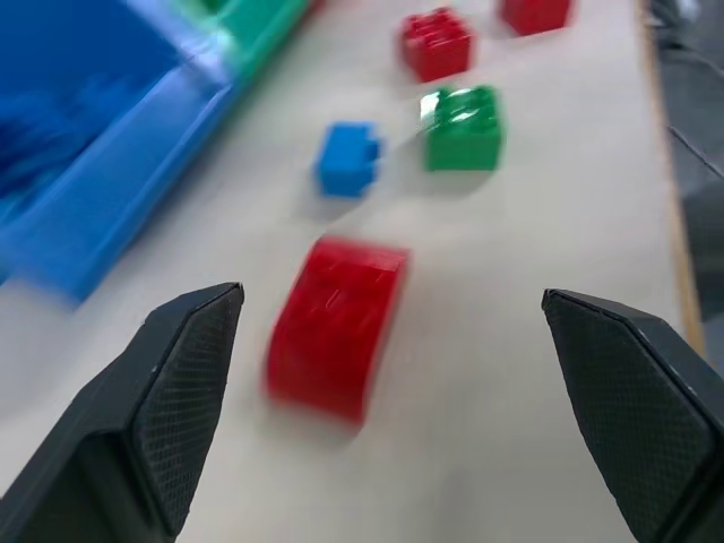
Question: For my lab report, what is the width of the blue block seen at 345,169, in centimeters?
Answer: about 2.4 cm

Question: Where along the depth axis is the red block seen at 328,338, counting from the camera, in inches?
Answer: about 5.1 in

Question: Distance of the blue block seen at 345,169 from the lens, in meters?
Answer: about 0.183 m

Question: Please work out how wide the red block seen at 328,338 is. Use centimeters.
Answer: about 3.2 cm

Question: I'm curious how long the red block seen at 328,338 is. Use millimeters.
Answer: about 55 mm

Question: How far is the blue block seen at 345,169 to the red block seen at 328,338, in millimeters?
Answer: about 81 mm

